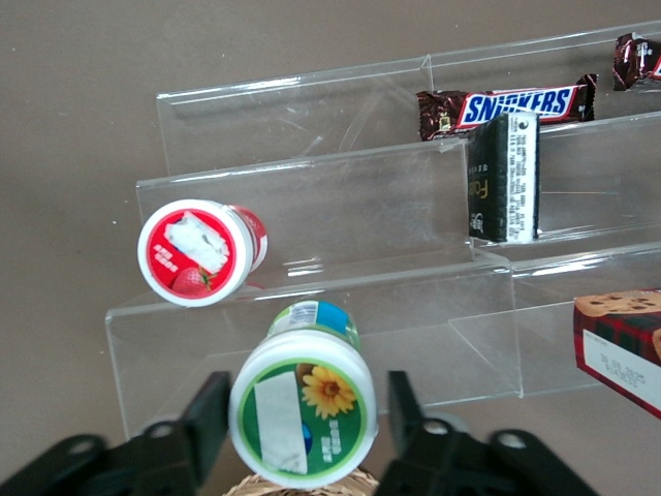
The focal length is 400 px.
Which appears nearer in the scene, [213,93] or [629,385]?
[629,385]

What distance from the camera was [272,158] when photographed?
364mm

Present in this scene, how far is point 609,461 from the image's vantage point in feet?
1.28

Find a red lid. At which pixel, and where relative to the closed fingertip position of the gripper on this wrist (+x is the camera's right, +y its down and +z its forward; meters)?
[198,252], offset (-0.058, -0.051, 0.042)

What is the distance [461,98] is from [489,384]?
217 millimetres

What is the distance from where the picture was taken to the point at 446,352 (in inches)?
8.92

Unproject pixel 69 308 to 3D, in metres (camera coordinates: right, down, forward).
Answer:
(-0.252, 0.057, 0.374)

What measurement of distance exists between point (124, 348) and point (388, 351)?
0.488 feet

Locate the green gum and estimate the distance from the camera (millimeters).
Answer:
[301,404], 139 millimeters

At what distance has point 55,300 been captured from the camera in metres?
0.37

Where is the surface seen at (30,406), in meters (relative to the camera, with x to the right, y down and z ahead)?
(-0.294, 0.153, 0.381)

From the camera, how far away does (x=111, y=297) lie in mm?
373

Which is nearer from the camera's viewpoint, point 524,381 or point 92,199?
point 524,381

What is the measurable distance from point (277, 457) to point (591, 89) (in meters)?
0.35

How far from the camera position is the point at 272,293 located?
224 mm

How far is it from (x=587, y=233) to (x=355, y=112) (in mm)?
240

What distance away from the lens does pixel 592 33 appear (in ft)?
1.17

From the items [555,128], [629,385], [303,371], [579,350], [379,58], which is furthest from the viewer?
[379,58]

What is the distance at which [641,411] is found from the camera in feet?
1.26
